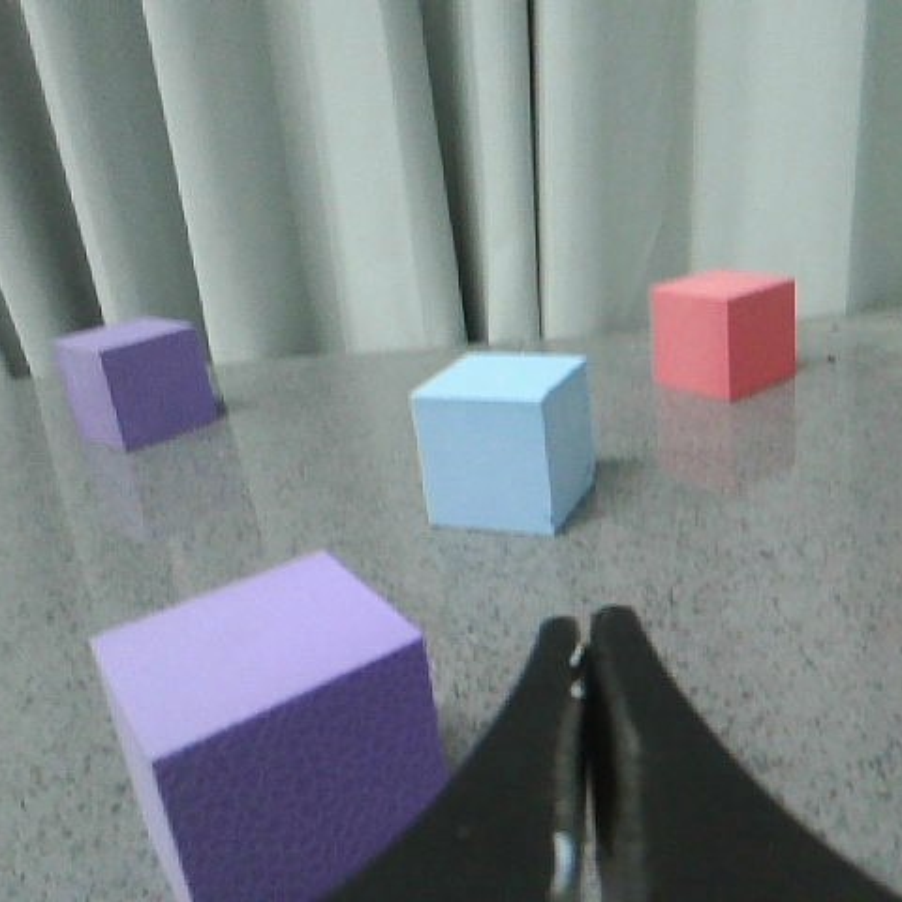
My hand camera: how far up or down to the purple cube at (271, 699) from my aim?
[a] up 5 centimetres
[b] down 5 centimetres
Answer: b
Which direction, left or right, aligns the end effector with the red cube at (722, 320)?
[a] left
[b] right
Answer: b
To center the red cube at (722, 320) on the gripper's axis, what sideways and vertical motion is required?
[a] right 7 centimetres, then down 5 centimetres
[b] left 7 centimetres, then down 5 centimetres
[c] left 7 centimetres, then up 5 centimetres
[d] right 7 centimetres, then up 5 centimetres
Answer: a
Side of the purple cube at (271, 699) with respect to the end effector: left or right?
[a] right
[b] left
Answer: b
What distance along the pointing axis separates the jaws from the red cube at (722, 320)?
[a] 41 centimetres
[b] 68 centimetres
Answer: a
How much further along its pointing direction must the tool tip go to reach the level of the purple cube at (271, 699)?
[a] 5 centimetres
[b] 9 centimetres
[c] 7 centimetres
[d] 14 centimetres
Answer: c
